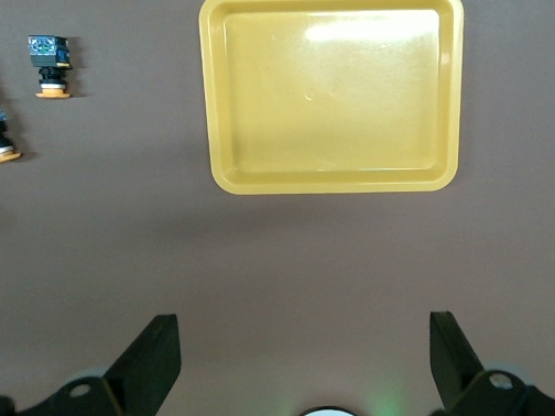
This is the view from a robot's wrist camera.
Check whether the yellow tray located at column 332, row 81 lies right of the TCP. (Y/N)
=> Y
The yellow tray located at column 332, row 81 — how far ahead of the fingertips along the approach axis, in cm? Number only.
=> 42.7
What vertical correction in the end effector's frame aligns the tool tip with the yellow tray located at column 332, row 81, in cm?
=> up: 12.4
